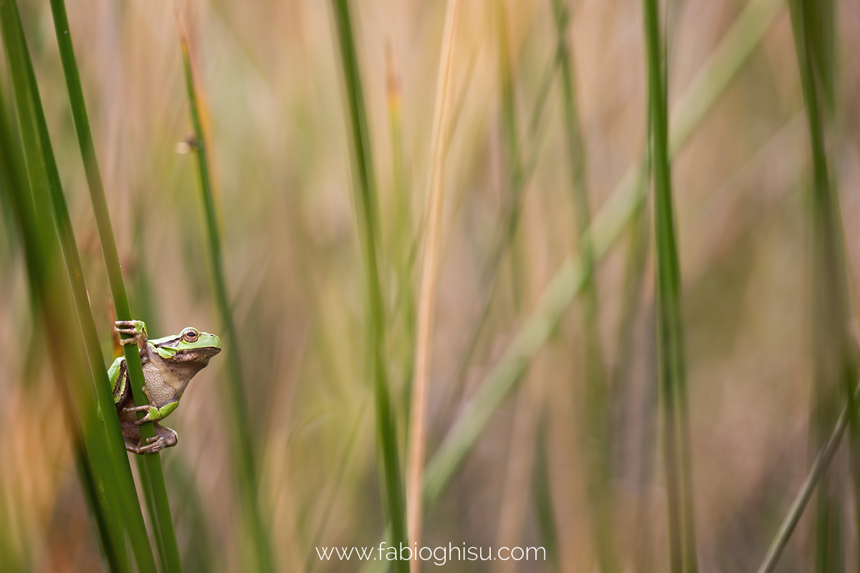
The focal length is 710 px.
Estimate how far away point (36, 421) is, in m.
0.26
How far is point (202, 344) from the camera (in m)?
0.21
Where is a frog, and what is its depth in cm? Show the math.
Location: (158, 380)
Edges: (130, 451), (186, 327)
Apparent span = √((186 - 130)² + (451 - 327)²) = 136 px
Physical span ≈ 3.8 cm
Distance from the camera = focal length × physical span / apparent span = 710 × 3.8 / 136 = 19.8 cm
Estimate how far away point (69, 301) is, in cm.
15.1
